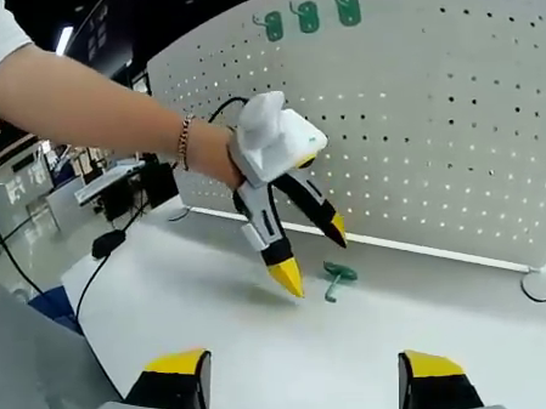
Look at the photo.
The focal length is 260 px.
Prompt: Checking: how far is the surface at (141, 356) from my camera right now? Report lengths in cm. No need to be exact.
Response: 24 cm

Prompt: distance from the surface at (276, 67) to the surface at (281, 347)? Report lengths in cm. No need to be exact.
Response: 34 cm

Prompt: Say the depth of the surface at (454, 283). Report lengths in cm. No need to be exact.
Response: 24 cm

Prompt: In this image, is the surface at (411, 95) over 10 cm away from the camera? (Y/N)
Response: Y

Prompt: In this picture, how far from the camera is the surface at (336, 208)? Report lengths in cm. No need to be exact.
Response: 36 cm

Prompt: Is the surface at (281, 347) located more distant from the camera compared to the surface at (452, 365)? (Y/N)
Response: Y

